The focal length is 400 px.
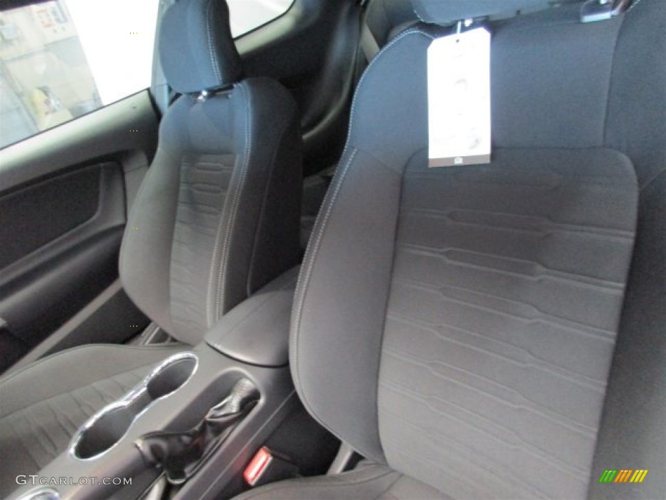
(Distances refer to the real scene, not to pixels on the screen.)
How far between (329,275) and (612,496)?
19.8 inches

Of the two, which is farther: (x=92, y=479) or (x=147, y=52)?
(x=147, y=52)

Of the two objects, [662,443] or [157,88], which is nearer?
[662,443]

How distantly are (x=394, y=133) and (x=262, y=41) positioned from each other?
44.9 inches

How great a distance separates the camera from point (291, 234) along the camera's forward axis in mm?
1085

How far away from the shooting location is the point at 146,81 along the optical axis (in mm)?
1538

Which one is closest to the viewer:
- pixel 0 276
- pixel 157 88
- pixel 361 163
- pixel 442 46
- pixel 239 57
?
pixel 442 46

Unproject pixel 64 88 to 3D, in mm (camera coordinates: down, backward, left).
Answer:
(-573, -1416, 956)

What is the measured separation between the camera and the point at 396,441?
2.36 ft

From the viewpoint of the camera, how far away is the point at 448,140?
1.99ft

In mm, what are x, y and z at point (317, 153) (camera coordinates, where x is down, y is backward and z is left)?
(-406, -1681, 67)

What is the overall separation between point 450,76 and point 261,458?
720 mm

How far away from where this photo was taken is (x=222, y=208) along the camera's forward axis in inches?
39.6

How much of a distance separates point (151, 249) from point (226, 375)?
594 mm

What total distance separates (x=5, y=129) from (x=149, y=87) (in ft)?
1.61

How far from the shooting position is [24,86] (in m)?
1.36

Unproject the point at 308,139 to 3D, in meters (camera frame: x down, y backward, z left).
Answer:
(-0.46, -1.65, 0.10)

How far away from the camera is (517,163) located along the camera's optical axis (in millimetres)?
565

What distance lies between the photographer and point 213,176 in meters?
1.06

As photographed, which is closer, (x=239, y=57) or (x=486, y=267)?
(x=486, y=267)

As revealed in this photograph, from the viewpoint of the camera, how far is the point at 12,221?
1263 millimetres

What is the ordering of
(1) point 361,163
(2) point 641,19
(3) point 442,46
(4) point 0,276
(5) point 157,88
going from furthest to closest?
(5) point 157,88 > (4) point 0,276 > (1) point 361,163 > (3) point 442,46 > (2) point 641,19

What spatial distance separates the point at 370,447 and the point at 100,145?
1.29 meters
